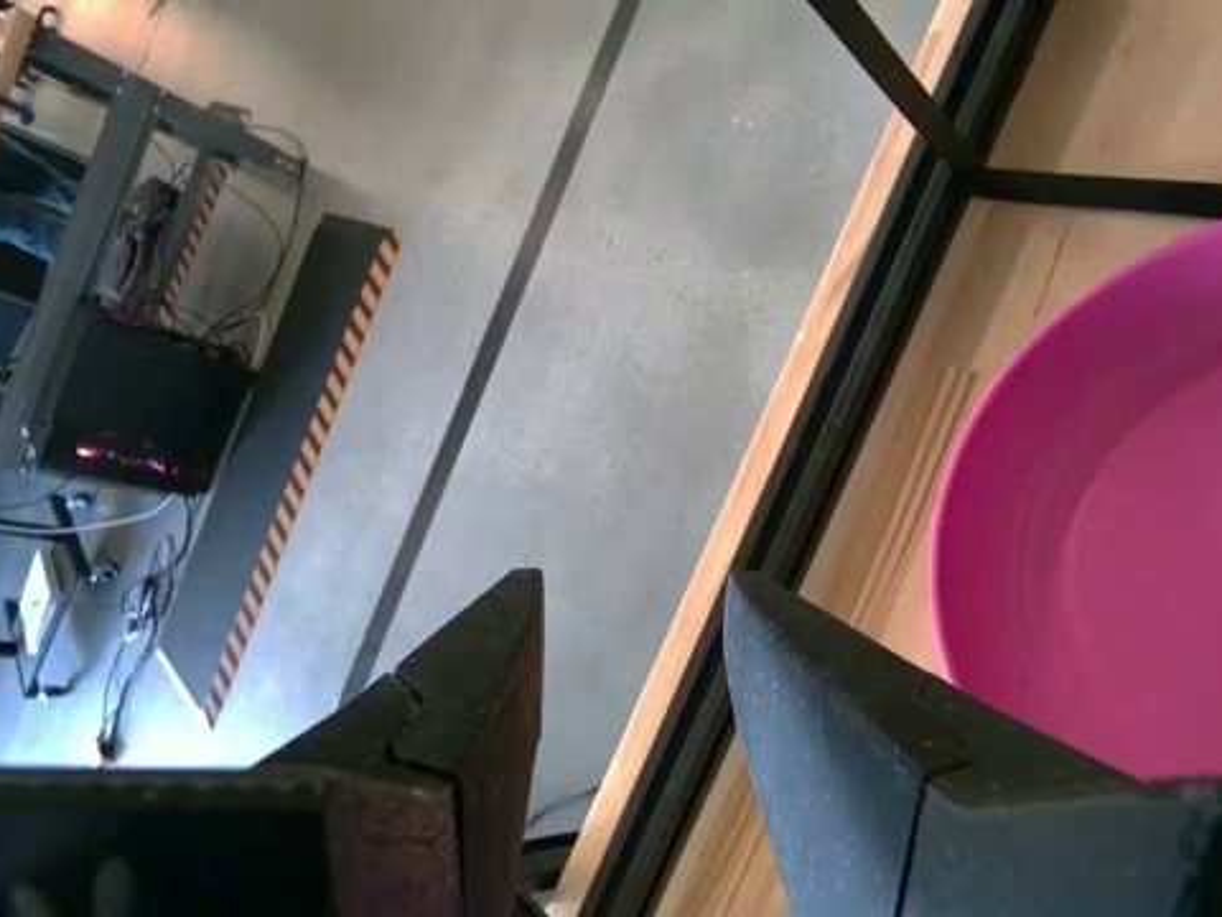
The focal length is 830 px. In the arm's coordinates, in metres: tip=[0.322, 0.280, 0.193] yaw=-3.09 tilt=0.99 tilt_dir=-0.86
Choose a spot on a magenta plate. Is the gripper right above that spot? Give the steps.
Magenta plate: pixel (1177, 510)
Going straight down, the gripper lands at: (1061, 703)
Gap right in the picture ≈ 0.040 m
Gap up in the picture ≈ 0.050 m
Picture right, in the arm's axes = (cos(yaw), sin(yaw)) = (cos(-3.09), sin(-3.09)) = (-0.999, -0.052)
Picture up, in the arm's axes = (-sin(yaw), cos(yaw)) = (0.052, -0.999)
Move = gap right × picture right + gap up × picture up = 0.040 × (-0.999, -0.052) + 0.050 × (0.052, -0.999) = (-0.037, -0.052) m
New position = tip + move = (0.322, 0.280) + (-0.037, -0.052) = (0.285, 0.228) m
Distance to move = √((-0.037)² + (-0.052)²) = 0.064 m
Lined up (within 0.02 m)? 0.064 ≥ 0.02, so no
